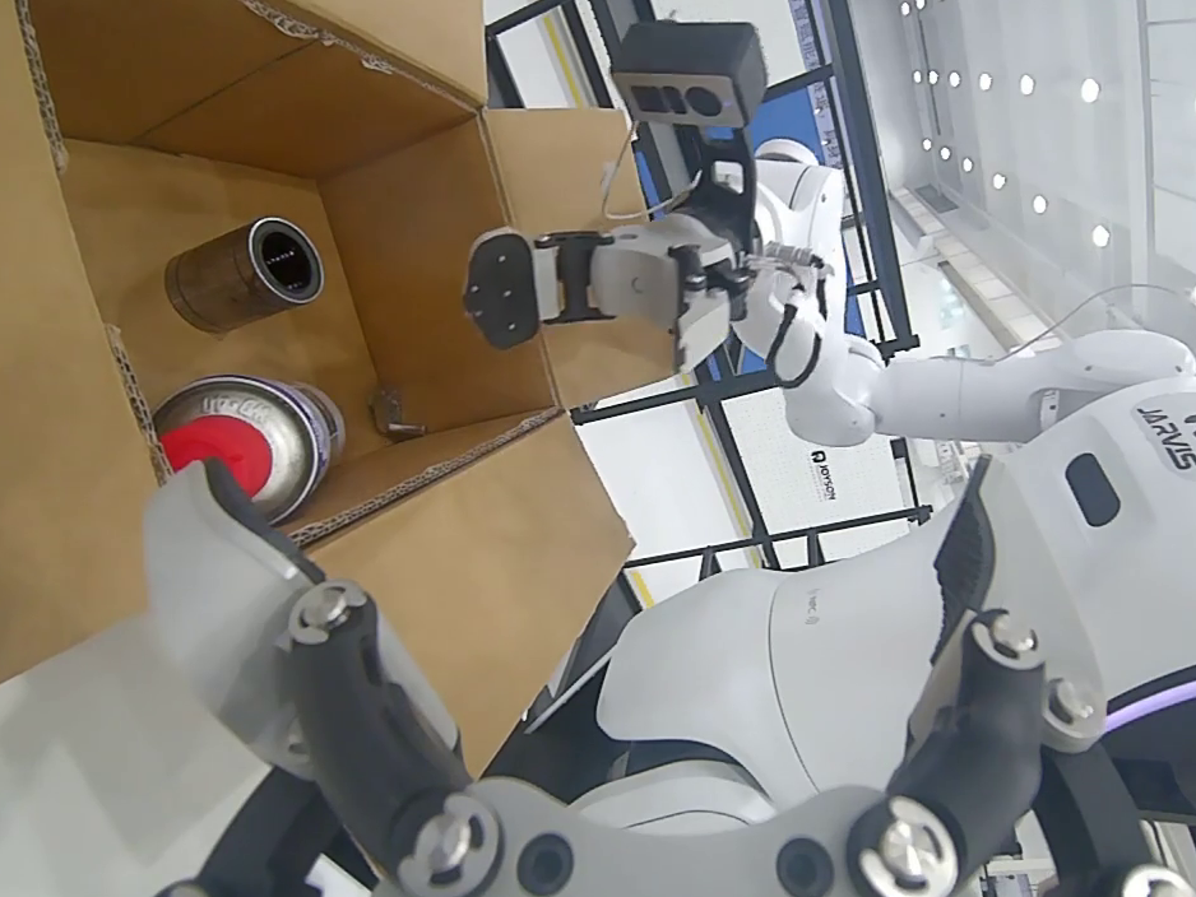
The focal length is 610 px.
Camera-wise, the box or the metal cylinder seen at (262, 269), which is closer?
the box

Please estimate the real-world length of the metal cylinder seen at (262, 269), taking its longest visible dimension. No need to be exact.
85 millimeters

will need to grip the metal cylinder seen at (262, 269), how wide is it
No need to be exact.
48 millimeters

